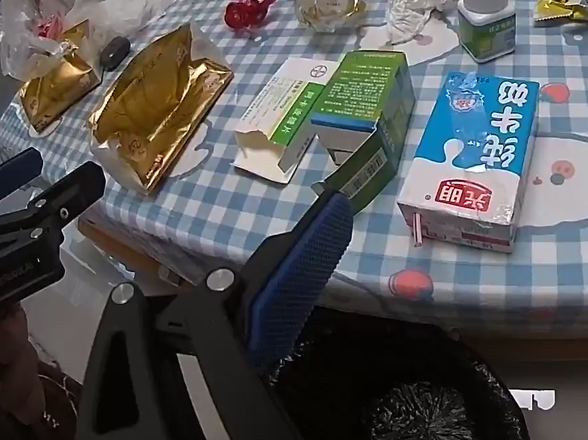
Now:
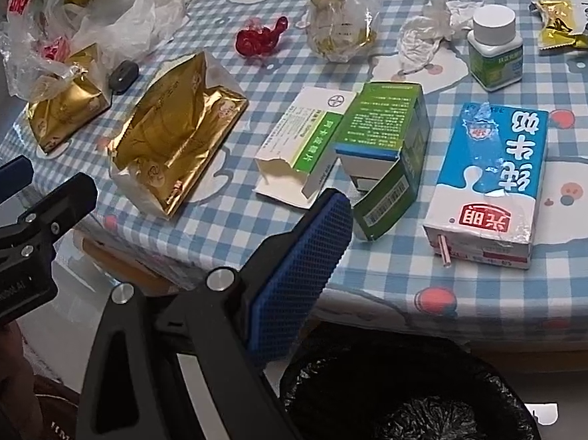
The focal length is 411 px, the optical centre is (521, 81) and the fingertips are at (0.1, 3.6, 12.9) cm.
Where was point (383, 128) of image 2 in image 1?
[362, 97]
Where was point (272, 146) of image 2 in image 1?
[251, 118]
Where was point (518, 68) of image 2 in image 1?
[511, 39]
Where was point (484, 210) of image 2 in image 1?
[462, 187]
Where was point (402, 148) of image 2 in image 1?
[380, 119]
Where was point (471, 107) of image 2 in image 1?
[456, 77]
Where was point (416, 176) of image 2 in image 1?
[397, 150]
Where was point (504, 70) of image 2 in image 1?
[495, 40]
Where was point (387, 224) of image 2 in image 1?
[364, 201]
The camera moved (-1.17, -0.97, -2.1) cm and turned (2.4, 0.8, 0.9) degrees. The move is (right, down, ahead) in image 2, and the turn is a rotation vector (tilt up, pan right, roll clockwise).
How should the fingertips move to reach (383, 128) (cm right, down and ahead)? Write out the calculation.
In image 1: (362, 97)
Lens distortion: too large to triangulate
Depth by eye ≈ 27.3 cm
Right of the camera ≈ -9.6 cm
Down from the camera ≈ 3.3 cm
From the fingertips = (right, down, depth) − fingertips = (-9.6, 3.3, 27.3) − (0.1, 3.6, 12.9) = (-9.7, -0.3, 14.4) cm
Between the fingers? no
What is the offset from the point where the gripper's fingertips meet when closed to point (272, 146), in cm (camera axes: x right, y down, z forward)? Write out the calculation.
In image 1: (251, 118)
Lens distortion: too large to triangulate
Depth by eye ≈ 28.8 cm
Right of the camera ≈ -20.4 cm
Down from the camera ≈ 5.4 cm
From the fingertips = (right, down, depth) − fingertips = (-20.4, 5.4, 28.8) − (0.1, 3.6, 12.9) = (-20.5, 1.8, 15.9) cm
Between the fingers? no
